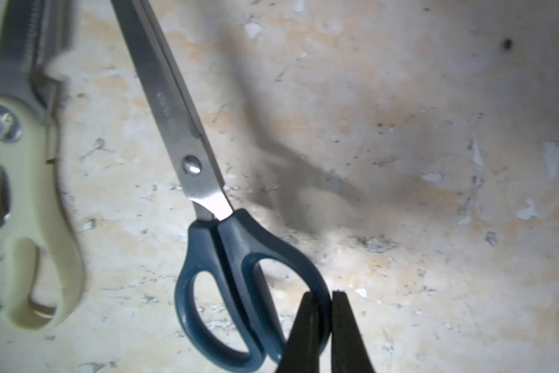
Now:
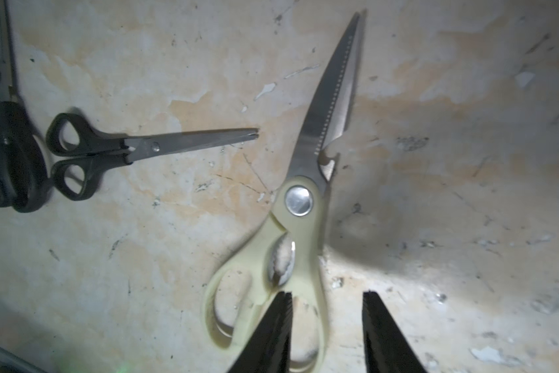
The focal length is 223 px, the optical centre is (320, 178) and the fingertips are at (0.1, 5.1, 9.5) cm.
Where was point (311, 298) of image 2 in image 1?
[38, 238]
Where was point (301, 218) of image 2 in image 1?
[9, 146]
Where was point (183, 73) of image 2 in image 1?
out of view
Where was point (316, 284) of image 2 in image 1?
[43, 223]
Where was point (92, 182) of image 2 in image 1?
out of view
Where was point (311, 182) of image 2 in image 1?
[21, 105]
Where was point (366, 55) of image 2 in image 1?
out of view
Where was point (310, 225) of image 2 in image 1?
[25, 155]
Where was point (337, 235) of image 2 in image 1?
[82, 173]
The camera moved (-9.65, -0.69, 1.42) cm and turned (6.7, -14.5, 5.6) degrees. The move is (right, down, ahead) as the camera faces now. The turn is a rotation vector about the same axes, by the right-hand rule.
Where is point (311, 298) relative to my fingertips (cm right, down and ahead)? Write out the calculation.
Match in image 1: (38, 238)
Lens distortion: small
Corrected for the turn = (38, 238) rotated by (-6.7, 14.5, -5.6) degrees = (150, 270)
Disparity in x = 150 − 311 = -161 px
Pixels from centre = 150 − 320 = -170 px
Depth = (focal length × move right − pixels from centre × move ahead) ÷ disparity = (223 × (-9.65) − (-170) × 1.42) ÷ (-161) = (-2151.95 − (-241.4)) ÷ (-161) = -1910.55 ÷ (-161) = 11.9 cm
Right of the camera ≈ -0.5 cm
Down from the camera ≈ 6.0 cm
From the fingertips = (right, down, depth) − fingertips = (-0.5, 6.0, 11.9) − (0.1, 5.1, 9.5) = (-0.6, 0.9, 2.4) cm
If I closed now, would that point be between the fingertips? no
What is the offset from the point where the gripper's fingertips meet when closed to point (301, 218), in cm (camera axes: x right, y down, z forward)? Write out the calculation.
Match in image 1: (9, 146)
Lens distortion: small
Corrected for the turn = (9, 146) rotated by (-6.7, 14.5, -5.6) degrees = (134, 198)
Disparity in x = 134 − 301 = -167 px
Pixels from centre = 134 − 320 = -186 px
Depth = (focal length × move right − pixels from centre × move ahead) ÷ disparity = (223 × (-9.65) − (-186) × 1.42) ÷ (-167) = (-2151.95 − (-264.12)) ÷ (-167) = -1887.83 ÷ (-167) = 11.3 cm
Right of the camera = (x − centre x) × depth ÷ focal length = (301 − 320) × 11.3 ÷ 223 = -1.0 cm
Down from the camera = (y − centre y) × depth ÷ focal length = (218 − 178) × 11.3 ÷ 223 = 2.0 cm
From the fingertips = (right, down, depth) − fingertips = (-1.0, 2.0, 11.3) − (0.1, 5.1, 9.5) = (-1.1, -3.1, 1.8) cm
If I closed now, would that point be between the fingertips? no
